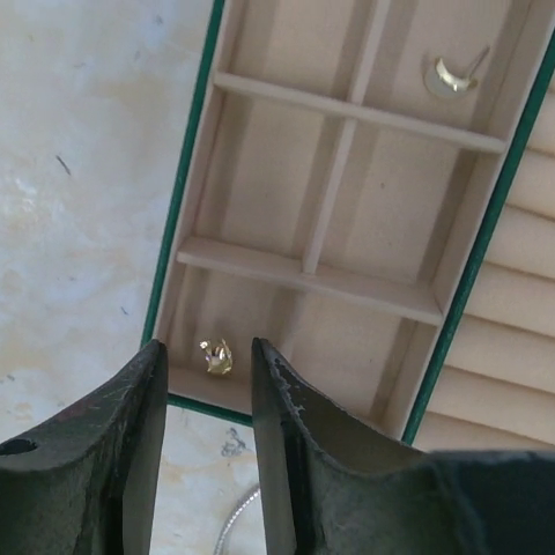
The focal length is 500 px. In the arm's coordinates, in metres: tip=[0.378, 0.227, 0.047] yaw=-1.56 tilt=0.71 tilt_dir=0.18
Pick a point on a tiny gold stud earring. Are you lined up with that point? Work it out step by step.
Tiny gold stud earring: at (216, 347)
Spot straight below the gripper: (221, 326)
Error right in the image ≈ -0.001 m
Error up in the image ≈ -0.007 m
Image right, in the arm's axes = (cos(yaw), sin(yaw)) = (cos(-1.56), sin(-1.56)) = (0.011, -1.000)
Image up, in the arm's axes = (-sin(yaw), cos(yaw)) = (1.000, 0.011)
Move = error right × image right + error up × image up = -0.001 × (0.011, -1.000) + (-0.007) × (1.000, 0.011) = (-0.007, 0.001) m
Target = tip + move = (0.378, 0.227) + (-0.007, 0.001) = (0.371, 0.228) m
Length of the move = √((-0.007)² + 0.001²) = 0.007 m
Lined up (within 0.02 m)? 0.007 < 0.02, so yes
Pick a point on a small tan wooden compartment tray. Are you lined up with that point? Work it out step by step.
Small tan wooden compartment tray: at (342, 167)
Spot straight below the gripper: (221, 326)
Error right in the image ≈ 0.038 m
Error up in the image ≈ 0.055 m
Image right, in the arm's axes = (cos(yaw), sin(yaw)) = (cos(-1.56), sin(-1.56)) = (0.011, -1.000)
Image up, in the arm's axes = (-sin(yaw), cos(yaw)) = (1.000, 0.011)
Move = error right × image right + error up × image up = 0.038 × (0.011, -1.000) + 0.055 × (1.000, 0.011) = (0.055, -0.037) m
Target = tip + move = (0.378, 0.227) + (0.055, -0.037) = (0.433, 0.190) m
Length of the move = √(0.055² + (-0.037)²) = 0.066 m
Lined up (within 0.02 m)? 0.066 ≥ 0.02, so no
